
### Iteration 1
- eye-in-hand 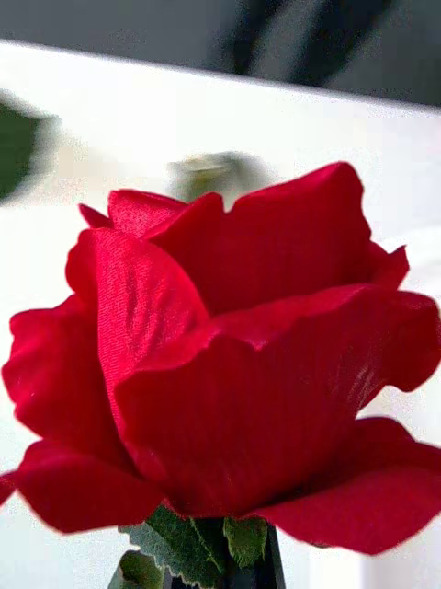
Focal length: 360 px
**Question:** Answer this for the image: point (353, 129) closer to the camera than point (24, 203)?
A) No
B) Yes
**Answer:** A

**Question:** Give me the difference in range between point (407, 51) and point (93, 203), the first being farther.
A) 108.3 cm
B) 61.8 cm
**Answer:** A

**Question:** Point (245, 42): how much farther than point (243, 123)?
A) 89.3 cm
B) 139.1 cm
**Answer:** A

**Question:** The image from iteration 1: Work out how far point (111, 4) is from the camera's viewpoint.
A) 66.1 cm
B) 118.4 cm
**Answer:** B


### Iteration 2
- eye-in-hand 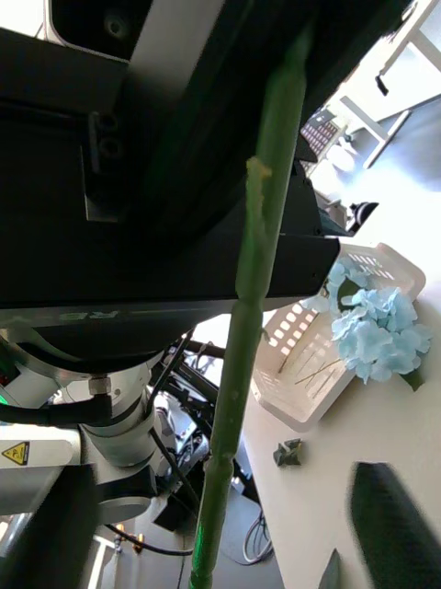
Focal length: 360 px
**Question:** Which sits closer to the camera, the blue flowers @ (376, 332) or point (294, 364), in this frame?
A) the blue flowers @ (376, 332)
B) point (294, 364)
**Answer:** A

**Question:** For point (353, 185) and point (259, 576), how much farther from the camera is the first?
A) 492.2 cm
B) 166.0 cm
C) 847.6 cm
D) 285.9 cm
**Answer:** B

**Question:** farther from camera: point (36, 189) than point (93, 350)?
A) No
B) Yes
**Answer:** A


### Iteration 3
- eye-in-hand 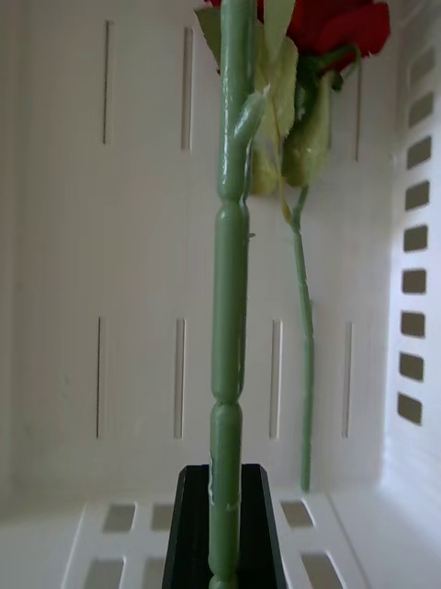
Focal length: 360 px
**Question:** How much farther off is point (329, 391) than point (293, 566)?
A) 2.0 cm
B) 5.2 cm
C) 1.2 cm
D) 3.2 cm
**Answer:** B


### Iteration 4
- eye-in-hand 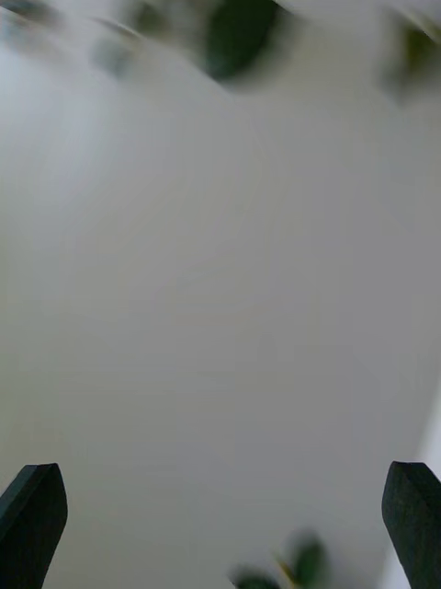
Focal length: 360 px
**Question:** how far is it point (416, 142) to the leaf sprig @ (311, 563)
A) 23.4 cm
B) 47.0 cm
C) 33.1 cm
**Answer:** C

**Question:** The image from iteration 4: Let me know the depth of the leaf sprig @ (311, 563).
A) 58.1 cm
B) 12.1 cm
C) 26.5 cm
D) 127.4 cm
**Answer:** C

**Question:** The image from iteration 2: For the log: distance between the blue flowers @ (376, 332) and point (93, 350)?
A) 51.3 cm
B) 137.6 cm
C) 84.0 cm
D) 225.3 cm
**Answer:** A

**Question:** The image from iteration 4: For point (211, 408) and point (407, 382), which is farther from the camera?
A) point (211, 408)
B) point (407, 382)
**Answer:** A

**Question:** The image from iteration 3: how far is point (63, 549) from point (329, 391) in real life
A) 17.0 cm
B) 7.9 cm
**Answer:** A

